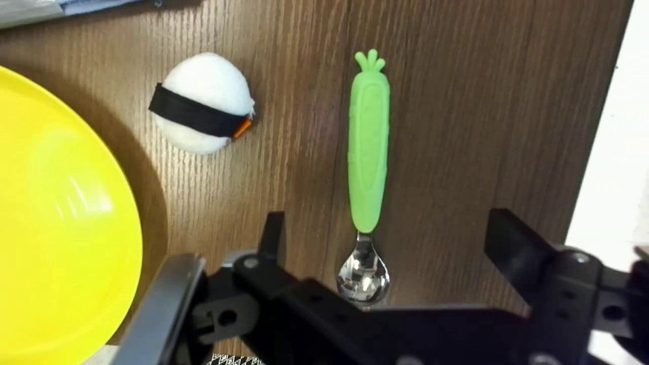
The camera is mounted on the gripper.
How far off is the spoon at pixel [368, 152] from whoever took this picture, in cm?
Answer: 19.0
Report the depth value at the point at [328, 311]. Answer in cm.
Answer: 8.3
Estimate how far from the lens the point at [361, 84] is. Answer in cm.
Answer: 18.5
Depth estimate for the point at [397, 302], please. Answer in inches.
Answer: 9.0
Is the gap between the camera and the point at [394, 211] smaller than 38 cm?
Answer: yes
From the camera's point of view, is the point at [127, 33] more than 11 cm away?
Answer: yes
